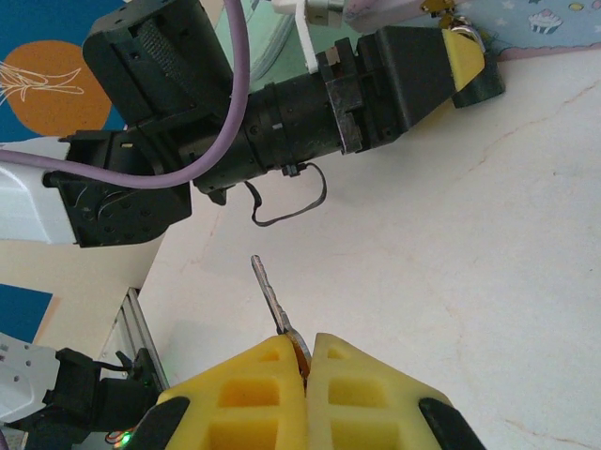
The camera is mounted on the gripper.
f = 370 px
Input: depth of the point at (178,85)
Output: Roughly 206 millimeters.
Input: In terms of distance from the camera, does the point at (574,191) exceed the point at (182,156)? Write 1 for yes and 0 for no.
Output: 0
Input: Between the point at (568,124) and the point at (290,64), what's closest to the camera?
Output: Going with the point at (568,124).
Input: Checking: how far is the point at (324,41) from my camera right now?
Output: I'd estimate 356 millimeters.
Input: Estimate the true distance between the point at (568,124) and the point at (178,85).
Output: ~218 millimeters
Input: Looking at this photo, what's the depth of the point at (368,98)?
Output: The point at (368,98) sits about 222 millimeters away.
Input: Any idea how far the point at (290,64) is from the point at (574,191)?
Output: Roughly 272 millimeters.
